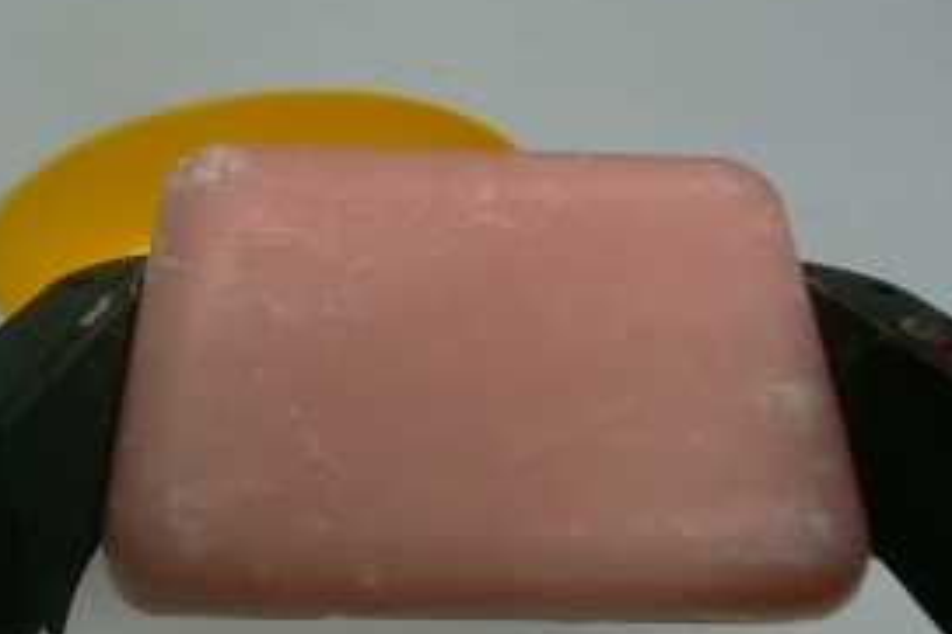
Horizontal direction for moving the shallow round orange plastic dish @ <71, 218> to the pink soap bar @ <477, 411>? (left/right)
Answer: right
The pink soap bar @ <477, 411> is the goal; which way does the shallow round orange plastic dish @ <71, 218> move relative to the camera: farther or closer?
Answer: closer
Toward the shallow round orange plastic dish @ <71, 218>, does the pink soap bar @ <477, 411> need to move up or down in the image?
Answer: up
